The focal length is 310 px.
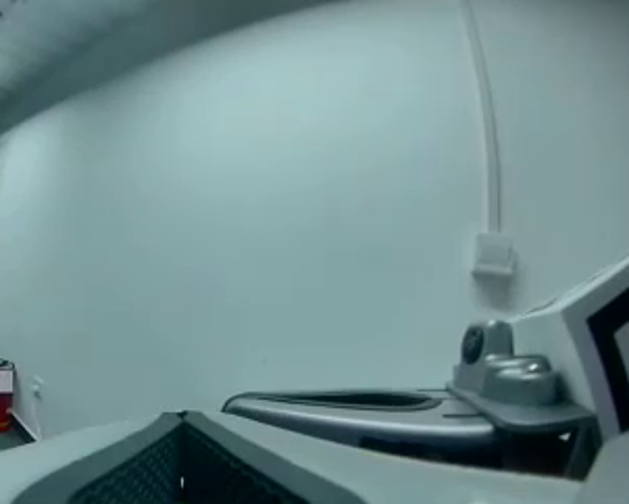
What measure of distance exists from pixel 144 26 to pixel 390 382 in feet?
6.038

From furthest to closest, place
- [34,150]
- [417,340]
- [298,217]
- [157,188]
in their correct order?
[34,150]
[157,188]
[298,217]
[417,340]

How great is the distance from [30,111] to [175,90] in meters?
1.508

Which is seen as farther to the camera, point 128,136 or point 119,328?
point 128,136

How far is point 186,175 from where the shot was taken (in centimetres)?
100.9

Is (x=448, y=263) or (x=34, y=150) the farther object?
(x=34, y=150)

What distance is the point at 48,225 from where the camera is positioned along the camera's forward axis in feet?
3.953

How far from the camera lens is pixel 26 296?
1.176 m

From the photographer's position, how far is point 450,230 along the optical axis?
2.586 ft

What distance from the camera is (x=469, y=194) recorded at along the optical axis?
0.787 meters

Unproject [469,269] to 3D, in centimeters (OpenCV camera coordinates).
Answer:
(36.4, 3.9, 76.3)

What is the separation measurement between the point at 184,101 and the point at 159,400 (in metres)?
1.119

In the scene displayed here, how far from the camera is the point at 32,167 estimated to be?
4.437ft

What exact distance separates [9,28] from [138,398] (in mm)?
2253

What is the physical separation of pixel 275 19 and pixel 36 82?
6.569 feet

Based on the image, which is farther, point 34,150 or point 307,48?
point 34,150

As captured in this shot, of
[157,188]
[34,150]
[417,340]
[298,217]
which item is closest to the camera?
[417,340]

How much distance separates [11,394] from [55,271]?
2.620 feet

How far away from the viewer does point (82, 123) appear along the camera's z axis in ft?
4.104

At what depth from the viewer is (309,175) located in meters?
0.896

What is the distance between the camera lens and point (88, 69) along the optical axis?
4.363 feet

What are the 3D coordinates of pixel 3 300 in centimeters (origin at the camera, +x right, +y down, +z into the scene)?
(-182.0, 30.5, 124.5)

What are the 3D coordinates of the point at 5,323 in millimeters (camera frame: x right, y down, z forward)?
(-1757, 442, 1207)
